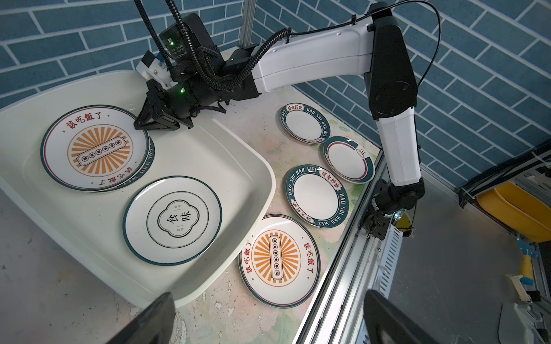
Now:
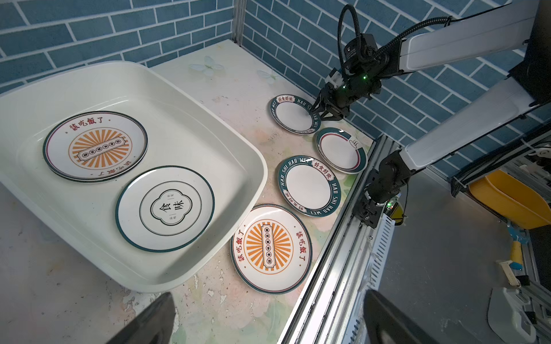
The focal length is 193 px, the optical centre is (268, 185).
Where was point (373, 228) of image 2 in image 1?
[381, 239]
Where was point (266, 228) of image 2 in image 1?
[274, 239]
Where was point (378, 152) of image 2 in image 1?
[385, 162]
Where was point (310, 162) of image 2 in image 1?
[317, 172]
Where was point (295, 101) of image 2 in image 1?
[305, 110]
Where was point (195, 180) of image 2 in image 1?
[202, 190]
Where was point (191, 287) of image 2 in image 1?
[199, 299]
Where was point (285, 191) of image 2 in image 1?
[293, 201]
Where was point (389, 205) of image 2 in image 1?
[397, 216]
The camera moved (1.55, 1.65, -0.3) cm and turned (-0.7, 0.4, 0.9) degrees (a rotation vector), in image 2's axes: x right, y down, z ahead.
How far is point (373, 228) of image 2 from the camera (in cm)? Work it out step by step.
Match in image 1: (381, 239)
Lens distortion: small
Corrected for the turn = (381, 239) rotated by (0.7, -0.4, -0.9) degrees = (380, 234)
Parallax in x = 380 - 373 = 7 px, too small to triangulate
Depth by eye ≈ 52.4 cm
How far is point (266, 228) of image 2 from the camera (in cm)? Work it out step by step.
Match in image 1: (274, 239)
Lens distortion: small
Corrected for the turn = (274, 239) rotated by (0.7, -0.4, -0.9) degrees = (273, 236)
Parallax in y = 236 - 228 = 8 px, too small to triangulate
Depth by eye ≈ 43.6 cm
